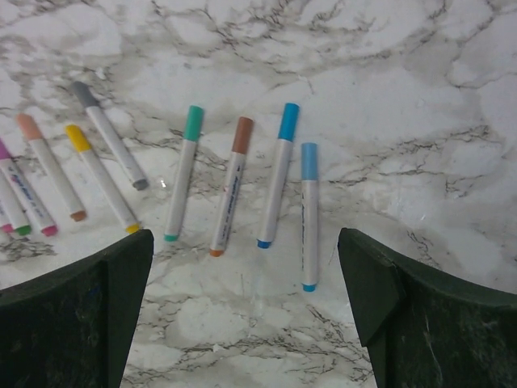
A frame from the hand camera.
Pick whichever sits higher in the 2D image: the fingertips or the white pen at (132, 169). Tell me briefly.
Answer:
The white pen at (132, 169) is higher in the 2D image.
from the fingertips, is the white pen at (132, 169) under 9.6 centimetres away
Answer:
no
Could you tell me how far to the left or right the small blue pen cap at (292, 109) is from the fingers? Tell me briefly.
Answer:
Just about 3.5 centimetres to the right.
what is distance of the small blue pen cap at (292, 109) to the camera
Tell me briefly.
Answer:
Close to 26.0 centimetres.
